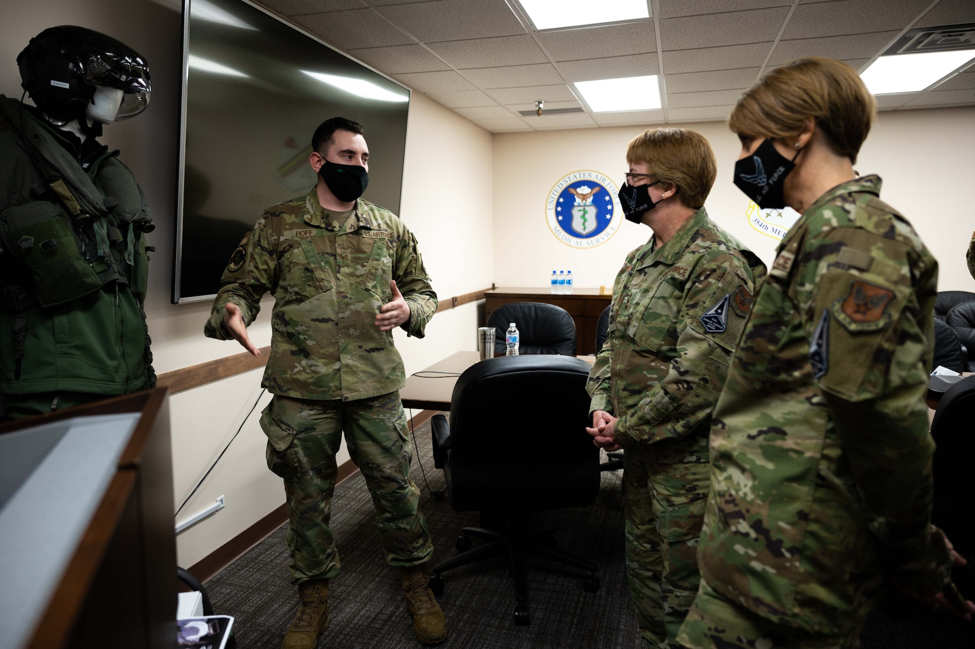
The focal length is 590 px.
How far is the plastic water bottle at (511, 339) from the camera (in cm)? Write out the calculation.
Endpoints: (512, 322), (512, 355)
True span ≈ 16.9 cm
Apparent span = 355 - 322 = 33 px
Distance = focal length × true span / apparent span = 590 × 16.9 / 33 = 302.2 cm
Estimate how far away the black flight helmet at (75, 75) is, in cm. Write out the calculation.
Endpoints: (19, 72), (149, 72)
True span ≈ 30.4 cm
Apparent span = 149 - 19 = 130 px
Distance = focal length × true span / apparent span = 590 × 30.4 / 130 = 138.0 cm
